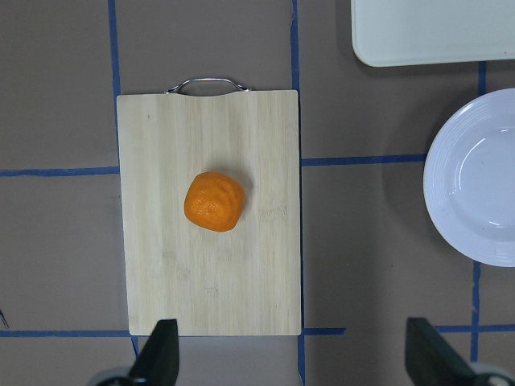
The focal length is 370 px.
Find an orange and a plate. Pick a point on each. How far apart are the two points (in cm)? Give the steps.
Orange: pixel (215, 196), depth ~ 43.7 cm
Plate: pixel (469, 170), depth ~ 48.8 cm
Offset in the image plane ~ 32.8 cm
Depth offset = 48.8 - 43.7 = 5.1 cm
Distance = sqrt(offset in the image plane**2 + depth offset**2) = sqrt(32.8**2 + 5.1**2) = 33.2 cm
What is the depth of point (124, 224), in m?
0.51
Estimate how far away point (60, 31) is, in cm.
49.9
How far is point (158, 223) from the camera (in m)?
0.51
